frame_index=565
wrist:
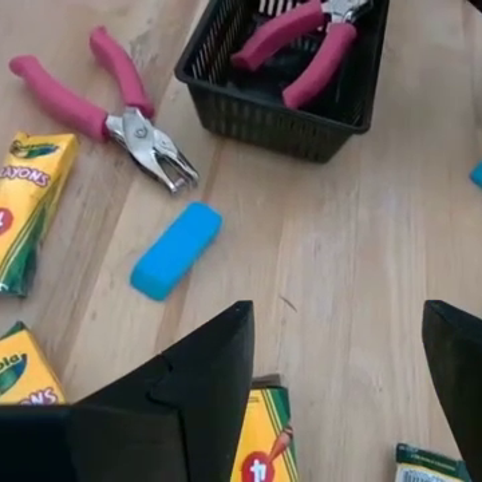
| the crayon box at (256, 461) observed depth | 19.1cm |
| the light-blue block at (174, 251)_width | 2.4cm |
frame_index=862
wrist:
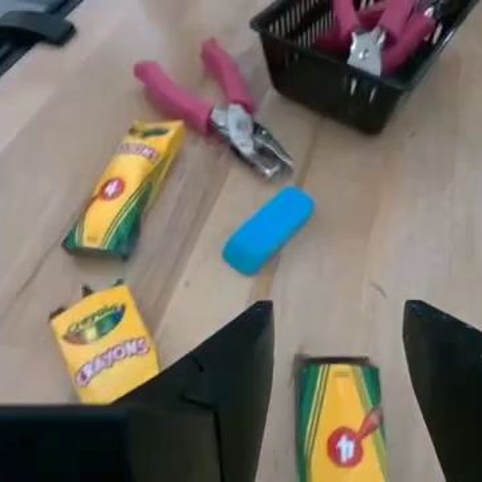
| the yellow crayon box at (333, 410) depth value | 18.1cm |
